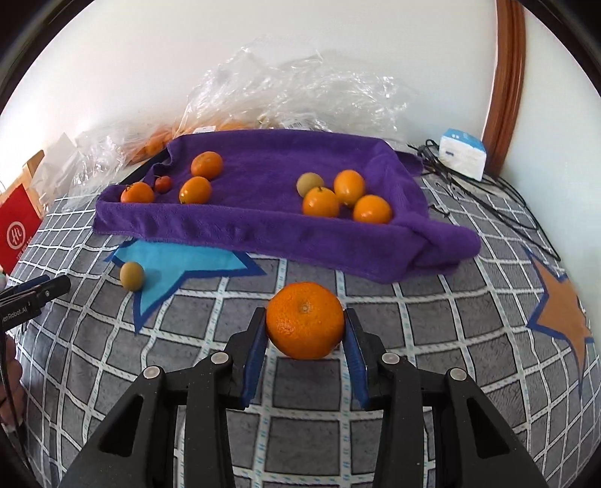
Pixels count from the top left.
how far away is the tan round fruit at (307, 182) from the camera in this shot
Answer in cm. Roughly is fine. About 22 cm
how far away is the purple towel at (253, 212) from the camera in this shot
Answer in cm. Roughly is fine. About 16 cm
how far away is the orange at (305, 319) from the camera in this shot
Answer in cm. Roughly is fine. About 10 cm
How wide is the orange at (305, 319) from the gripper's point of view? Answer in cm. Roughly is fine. About 4 cm
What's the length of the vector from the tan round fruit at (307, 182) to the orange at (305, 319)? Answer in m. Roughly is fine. About 0.15 m
